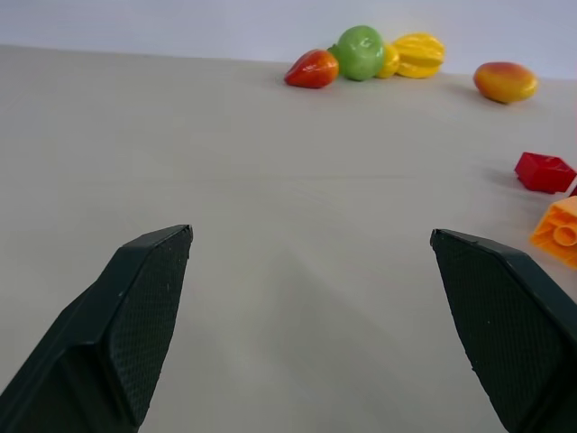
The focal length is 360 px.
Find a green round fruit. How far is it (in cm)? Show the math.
Location: (361, 53)
Edge pixels: (349, 29), (370, 78)
Apparent span = sqrt((370 - 349)^2 + (78 - 29)^2) = 53 px
True span ≈ 8.1 cm
Depth = focal length * true span / apparent span = 360 * 8.1 / 53 = 55.0 cm
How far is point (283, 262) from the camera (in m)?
0.190
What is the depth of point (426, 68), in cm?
61.8
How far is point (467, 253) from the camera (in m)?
0.084
